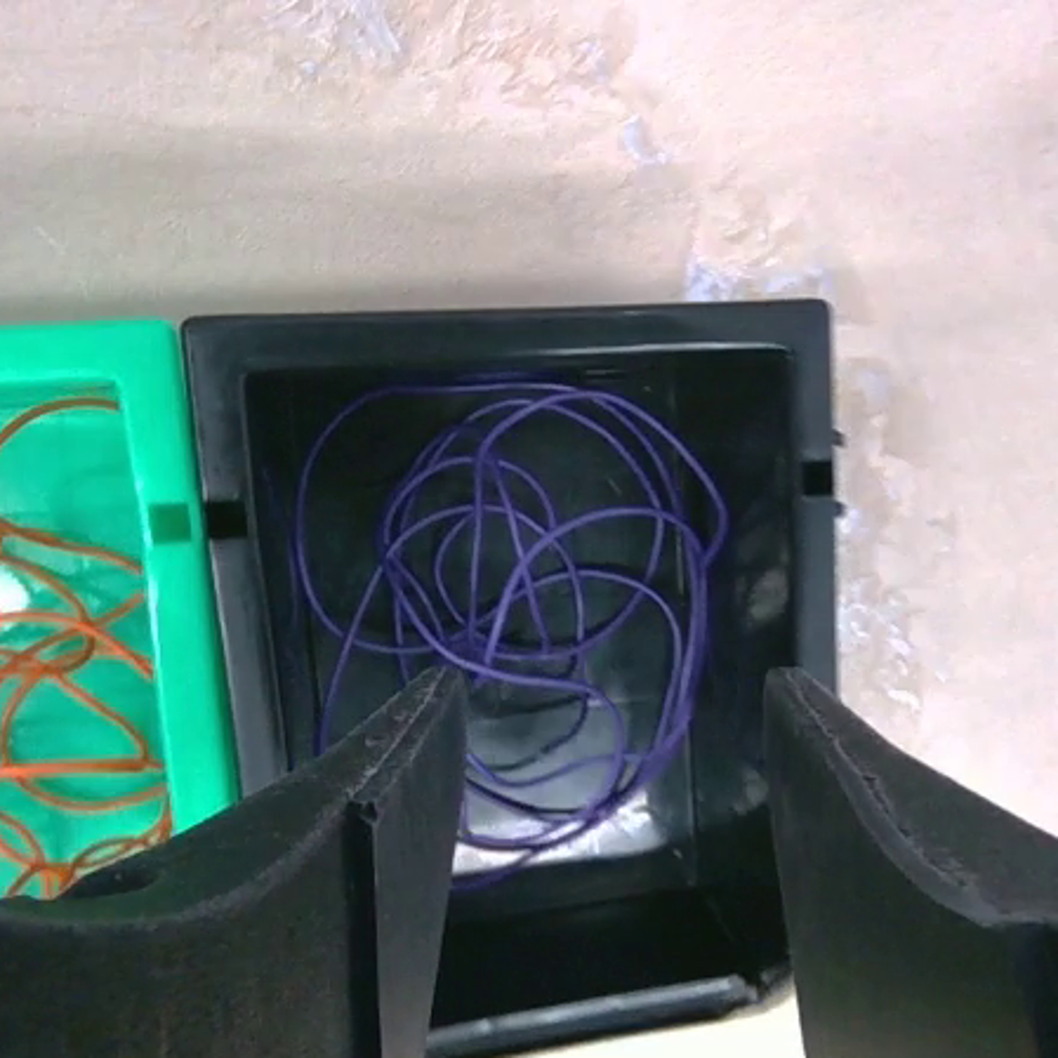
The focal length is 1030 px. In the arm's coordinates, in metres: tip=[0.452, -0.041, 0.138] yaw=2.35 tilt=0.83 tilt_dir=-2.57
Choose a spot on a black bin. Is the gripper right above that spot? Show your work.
Black bin: at (623, 941)
Spot straight below the gripper: (513, 601)
Error right in the picture ≈ 0.027 m
Error up in the picture ≈ -0.090 m
Picture right, in the arm's axes = (cos(yaw), sin(yaw)) = (cos(2.35), sin(2.35)) = (-0.703, 0.711)
Picture up, in the arm's axes = (-sin(yaw), cos(yaw)) = (-0.711, -0.703)
Move = error right × picture right + error up × picture up = 0.027 × (-0.703, 0.711) + (-0.090) × (-0.711, -0.703) = (0.045, 0.082) m
Target = tip + move = (0.452, -0.041) + (0.045, 0.082) = (0.497, 0.041) m
Length of the move = √(0.045² + 0.082²) = 0.094 m
Lined up (within 0.02 m)? 0.094 ≥ 0.02, so no
